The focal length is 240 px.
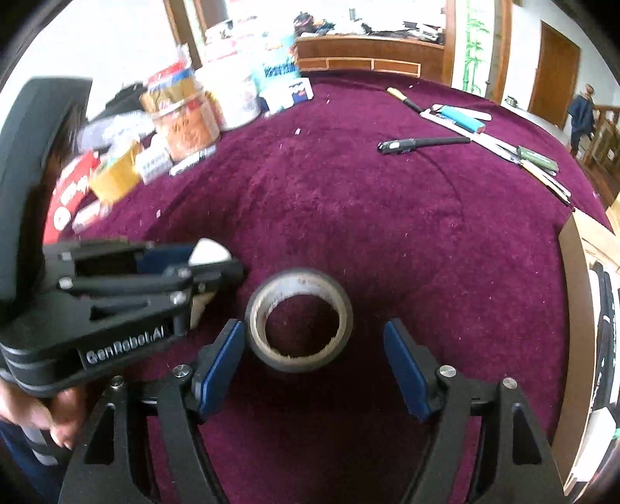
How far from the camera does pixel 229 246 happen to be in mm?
174

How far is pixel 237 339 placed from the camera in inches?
4.00

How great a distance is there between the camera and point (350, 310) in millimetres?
118

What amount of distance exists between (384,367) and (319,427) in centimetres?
4.7

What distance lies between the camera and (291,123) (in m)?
0.280

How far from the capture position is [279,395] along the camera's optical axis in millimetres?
114

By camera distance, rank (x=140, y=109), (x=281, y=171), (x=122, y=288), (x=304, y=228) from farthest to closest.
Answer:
(x=140, y=109)
(x=281, y=171)
(x=304, y=228)
(x=122, y=288)

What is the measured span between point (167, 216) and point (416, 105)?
38.4 centimetres

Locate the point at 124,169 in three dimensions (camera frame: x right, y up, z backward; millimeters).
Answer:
(-266, 133, -242)

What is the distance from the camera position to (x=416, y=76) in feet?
2.329

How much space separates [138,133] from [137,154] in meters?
0.789

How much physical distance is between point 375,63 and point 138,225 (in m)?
1.053

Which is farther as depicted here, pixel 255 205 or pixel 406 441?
pixel 255 205

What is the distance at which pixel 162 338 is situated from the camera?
2.73 inches

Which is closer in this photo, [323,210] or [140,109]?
[323,210]

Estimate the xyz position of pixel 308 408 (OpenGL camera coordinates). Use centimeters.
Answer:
(-0.2, -7.7, -10.9)

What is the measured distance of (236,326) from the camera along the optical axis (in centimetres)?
10.5

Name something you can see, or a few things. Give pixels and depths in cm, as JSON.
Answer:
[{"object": "tape roll", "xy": [299, 320], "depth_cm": 13.6}]
